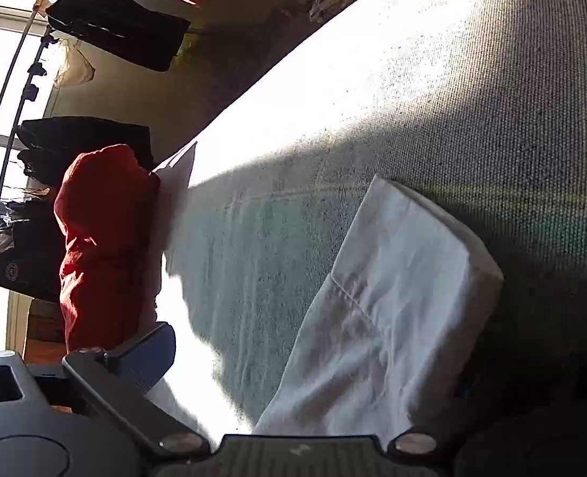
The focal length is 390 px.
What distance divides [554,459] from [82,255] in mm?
740

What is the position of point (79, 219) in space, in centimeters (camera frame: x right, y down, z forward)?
(-39.7, -3.4, 66.4)

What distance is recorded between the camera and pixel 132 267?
2.312 ft

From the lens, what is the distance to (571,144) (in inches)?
3.66

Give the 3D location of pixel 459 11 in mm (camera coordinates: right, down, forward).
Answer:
(74, -102, 146)

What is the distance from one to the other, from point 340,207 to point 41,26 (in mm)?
2537

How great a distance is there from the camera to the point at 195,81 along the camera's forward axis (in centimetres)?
208.4

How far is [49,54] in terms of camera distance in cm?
183.0

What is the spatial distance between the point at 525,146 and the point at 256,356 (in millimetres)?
188

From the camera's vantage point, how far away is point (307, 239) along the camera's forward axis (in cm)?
20.8

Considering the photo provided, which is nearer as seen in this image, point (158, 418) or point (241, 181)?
point (158, 418)

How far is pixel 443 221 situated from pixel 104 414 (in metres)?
0.11

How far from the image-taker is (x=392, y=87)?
0.575 ft

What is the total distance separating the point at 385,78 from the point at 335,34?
0.09m

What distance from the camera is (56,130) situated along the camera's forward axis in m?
1.65

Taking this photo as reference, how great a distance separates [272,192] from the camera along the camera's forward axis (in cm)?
25.6

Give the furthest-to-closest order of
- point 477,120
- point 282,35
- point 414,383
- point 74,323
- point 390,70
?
point 282,35
point 74,323
point 390,70
point 477,120
point 414,383

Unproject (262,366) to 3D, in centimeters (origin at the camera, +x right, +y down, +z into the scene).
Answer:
(-1.8, 7.5, 22.4)

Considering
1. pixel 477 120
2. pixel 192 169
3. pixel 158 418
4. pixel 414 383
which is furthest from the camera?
pixel 192 169

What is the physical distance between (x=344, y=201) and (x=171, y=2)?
184.3 centimetres

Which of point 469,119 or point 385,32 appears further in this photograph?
point 385,32

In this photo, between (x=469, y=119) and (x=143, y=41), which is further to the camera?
(x=143, y=41)

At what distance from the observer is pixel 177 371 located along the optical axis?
387mm
